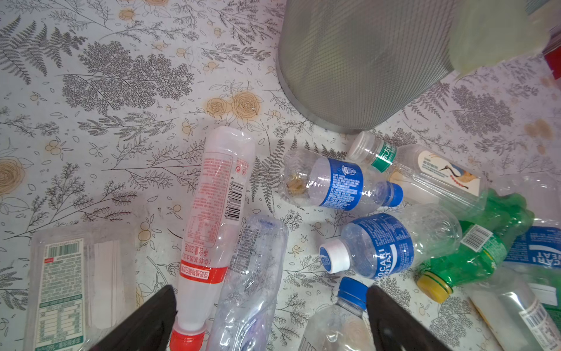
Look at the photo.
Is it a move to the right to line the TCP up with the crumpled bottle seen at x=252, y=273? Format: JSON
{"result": false}
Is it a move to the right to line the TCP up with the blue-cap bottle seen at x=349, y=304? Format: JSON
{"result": true}
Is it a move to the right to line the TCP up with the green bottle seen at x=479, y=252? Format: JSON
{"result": true}
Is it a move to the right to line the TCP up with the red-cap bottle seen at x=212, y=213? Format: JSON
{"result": false}
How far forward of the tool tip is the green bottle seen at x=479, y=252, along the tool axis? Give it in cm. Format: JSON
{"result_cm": 10.9}
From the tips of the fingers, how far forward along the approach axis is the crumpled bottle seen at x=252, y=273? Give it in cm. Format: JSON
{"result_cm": 7.5}
